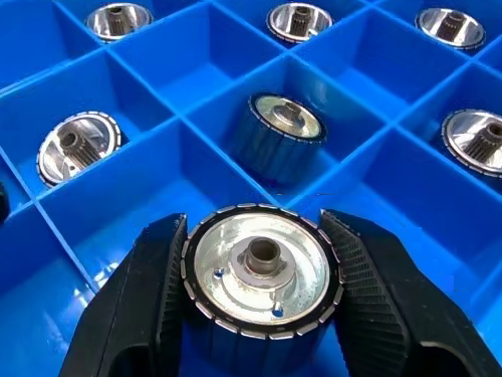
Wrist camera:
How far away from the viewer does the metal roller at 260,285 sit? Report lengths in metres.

Approx. 0.080 metres

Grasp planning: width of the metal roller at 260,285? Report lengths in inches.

Approx. 1.3 inches

